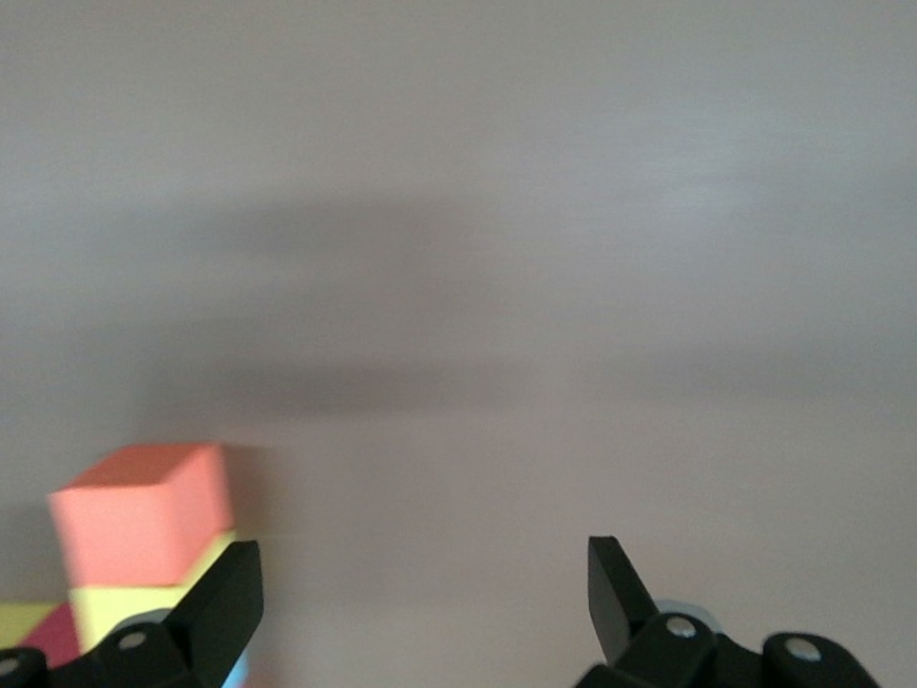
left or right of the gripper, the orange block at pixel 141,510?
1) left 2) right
1
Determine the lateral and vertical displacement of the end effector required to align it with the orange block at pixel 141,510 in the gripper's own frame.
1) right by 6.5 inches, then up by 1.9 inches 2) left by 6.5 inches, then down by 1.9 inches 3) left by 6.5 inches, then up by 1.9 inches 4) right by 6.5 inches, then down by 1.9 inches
2
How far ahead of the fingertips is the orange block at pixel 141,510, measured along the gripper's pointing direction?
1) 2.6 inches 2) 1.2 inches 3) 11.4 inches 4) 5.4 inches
4
